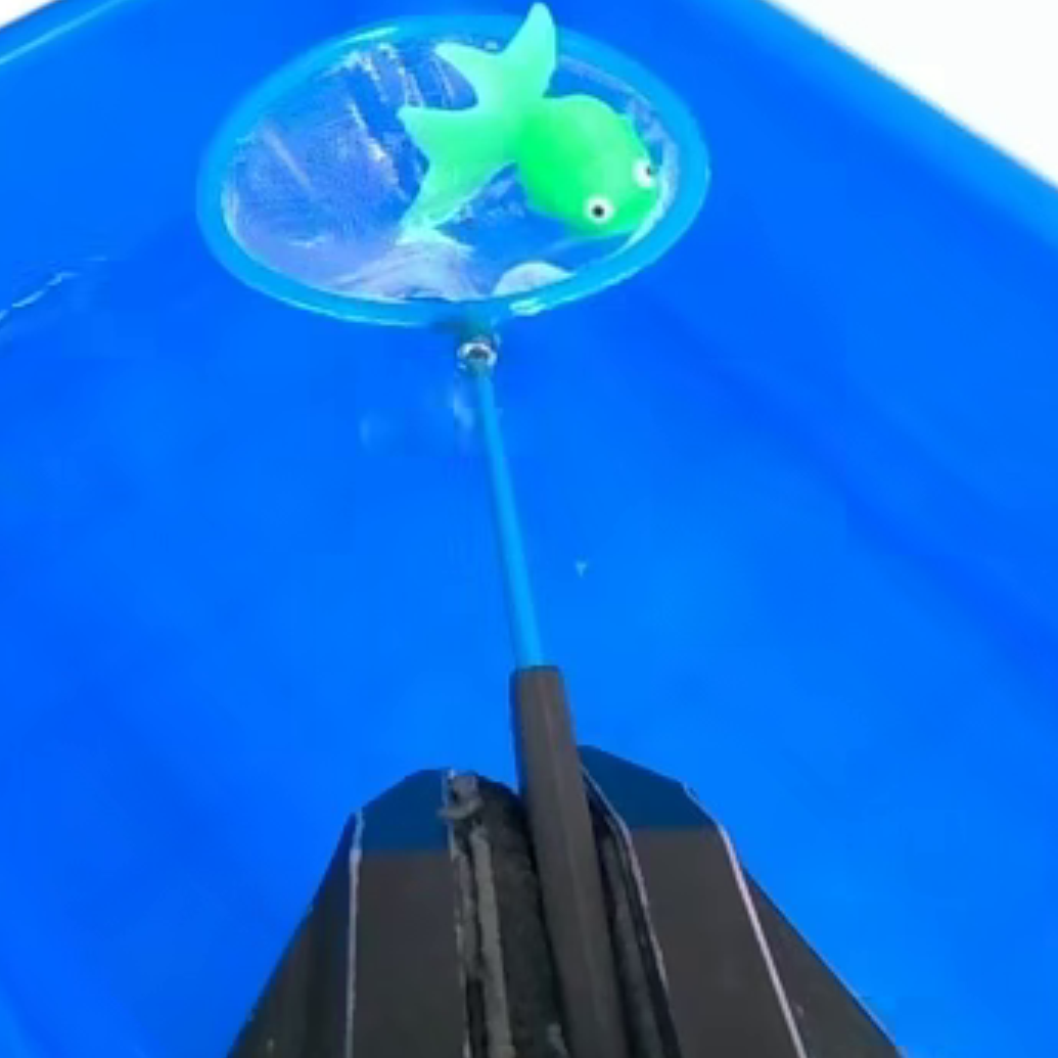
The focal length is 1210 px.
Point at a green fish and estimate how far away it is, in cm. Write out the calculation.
Pixel: (581, 157)
Endpoints: (403, 119), (627, 119)
Size in the image = 627 - 403 = 224 px
Actual size ≈ 3.3 cm
Distance from the camera = focal length × actual size / size in the image = 1210 × 3.3 / 224 = 17.8 cm
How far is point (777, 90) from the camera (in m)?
0.197
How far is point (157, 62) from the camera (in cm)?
22.3
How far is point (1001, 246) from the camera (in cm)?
18.2
